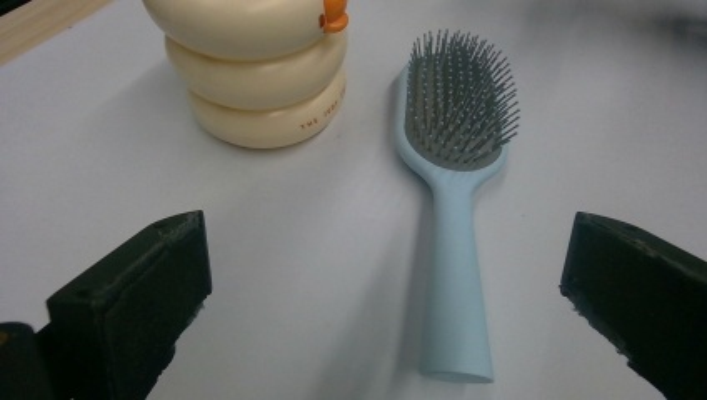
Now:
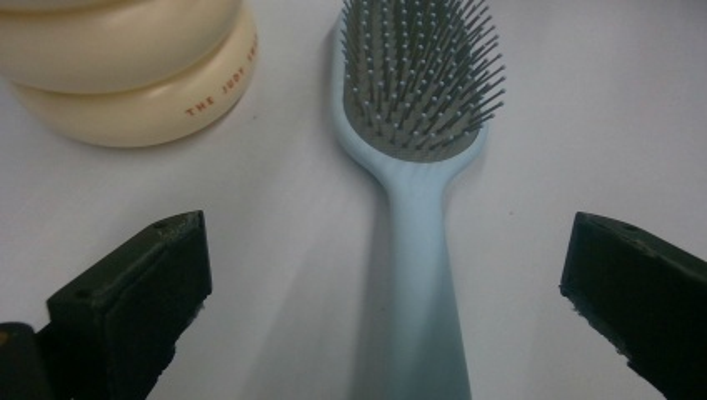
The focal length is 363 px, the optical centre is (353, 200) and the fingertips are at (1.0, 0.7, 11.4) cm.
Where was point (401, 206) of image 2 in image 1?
[441, 202]
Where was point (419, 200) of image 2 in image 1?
[455, 199]
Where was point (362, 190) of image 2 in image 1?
[413, 191]
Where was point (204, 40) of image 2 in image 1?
[316, 84]
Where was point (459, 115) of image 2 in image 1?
[486, 139]
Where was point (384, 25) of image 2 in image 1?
[436, 78]
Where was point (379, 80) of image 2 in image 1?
[431, 113]
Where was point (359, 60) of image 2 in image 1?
[417, 101]
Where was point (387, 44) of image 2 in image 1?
[438, 90]
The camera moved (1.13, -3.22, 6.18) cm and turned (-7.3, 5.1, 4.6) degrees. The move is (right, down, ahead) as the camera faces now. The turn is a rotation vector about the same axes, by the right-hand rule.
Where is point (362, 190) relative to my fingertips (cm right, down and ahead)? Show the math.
Same point in image 1: (413, 191)
Lens distortion: small
Corrected for the turn = (413, 191) rotated by (7.3, -5.1, -4.6) degrees = (378, 141)
Shift in y = 141 − 190 = -49 px
Pixels from centre = 141 − 200 = -59 px
Depth = (focal length × move down − pixels from centre × move ahead) ÷ shift = (363 × (-3.22) − (-59) × 6.18) ÷ (-49) = (-1168.86 − (-364.62)) ÷ (-49) = -804.24 ÷ (-49) = 16.4 cm
Right of the camera = (x − centre x) × depth ÷ focal length = (362 − 353) × 16.4 ÷ 363 = 0.4 cm
Down from the camera = (y − centre y) × depth ÷ focal length = (190 − 200) × 16.4 ÷ 363 = -0.5 cm
Offset = (right, down, depth) − fingertips = (0.4, -0.5, 16.4) − (1.0, 0.7, 11.4) = (-0.6, -1.2, 5.0) cm
Between the fingers? no
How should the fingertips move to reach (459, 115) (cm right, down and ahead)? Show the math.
Same point in image 1: (486, 139)
Lens distortion: small
Corrected for the turn = (486, 139) rotated by (7.3, -5.1, -4.6) degrees = (447, 83)
Shift in y = 83 − 115 = -32 px
Pixels from centre = 83 − 200 = -117 px
Depth = (focal length × move down − pixels from centre × move ahead) ÷ shift = (363 × (-3.22) − (-117) × 6.18) ÷ (-32) = (-1168.86 − (-723.06)) ÷ (-32) = -445.8 ÷ (-32) = 13.9 cm
Right of the camera = (x − centre x) × depth ÷ focal length = (459 − 353) × 13.9 ÷ 363 = 4.1 cm
Down from the camera = (y − centre y) × depth ÷ focal length = (115 − 200) × 13.9 ÷ 363 = -3.3 cm
Offset = (right, down, depth) − fingertips = (4.1, -3.3, 13.9) − (1.0, 0.7, 11.4) = (3.1, -4.0, 2.5) cm
Between the fingers? no
